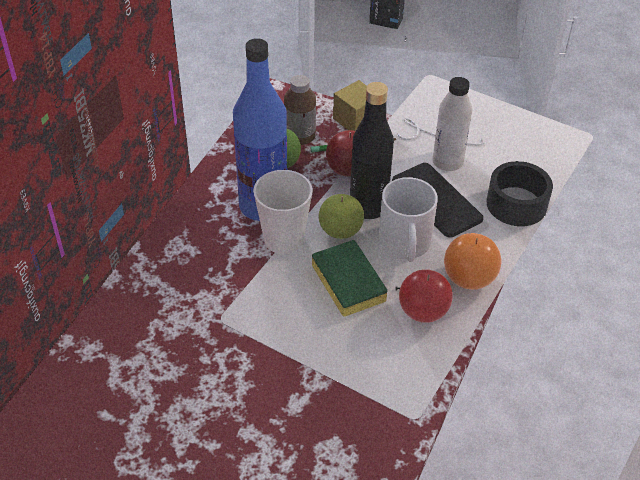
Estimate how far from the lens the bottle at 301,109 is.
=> 1.56 meters.
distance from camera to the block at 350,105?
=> 1.60 meters.
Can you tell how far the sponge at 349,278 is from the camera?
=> 1.38 meters.
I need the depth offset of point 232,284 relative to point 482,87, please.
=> -1.65 meters.
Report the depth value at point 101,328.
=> 1.35 meters.
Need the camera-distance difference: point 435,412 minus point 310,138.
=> -0.34 meters.
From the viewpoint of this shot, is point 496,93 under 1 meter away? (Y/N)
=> N.
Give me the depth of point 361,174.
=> 1.44 meters.
